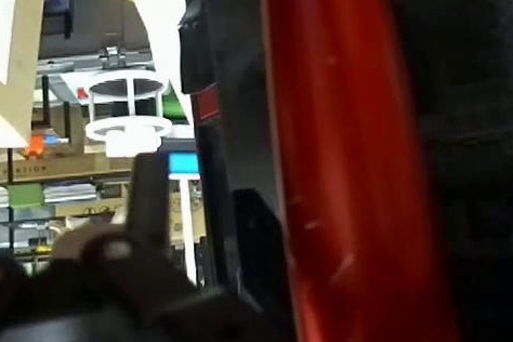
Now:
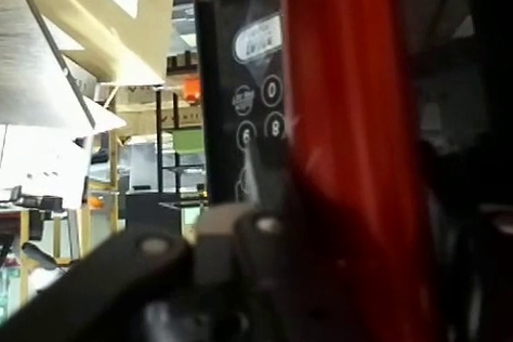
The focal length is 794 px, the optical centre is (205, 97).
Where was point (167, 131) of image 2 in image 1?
[1, 185]
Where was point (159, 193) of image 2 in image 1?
out of view
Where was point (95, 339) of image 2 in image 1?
on the gripper
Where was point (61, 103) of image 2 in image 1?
out of view
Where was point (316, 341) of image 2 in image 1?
on the gripper
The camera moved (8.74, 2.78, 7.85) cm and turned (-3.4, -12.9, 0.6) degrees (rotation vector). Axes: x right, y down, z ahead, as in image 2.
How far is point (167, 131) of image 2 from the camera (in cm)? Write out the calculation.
Same point in image 1: (1, 185)
Lens distortion: small
Corrected for the turn = (1, 185) rotated by (3.4, 12.9, -0.6) degrees = (185, 137)
Shift in x = 185 - 167 = 18 px
Pixels from centre = 185 - 205 = -20 px
Depth = (focal length × move right - pixels from centre × move ahead) / shift = (794 × 8.74 - (-20) × 7.85) / 18 = (6939.56 - (-157)) / 18 = 7096.56 / 18 = 394.3 cm
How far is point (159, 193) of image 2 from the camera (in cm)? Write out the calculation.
Same point in image 1: out of view, so can't triangulate
Depth by eye ≈ 392.9 cm
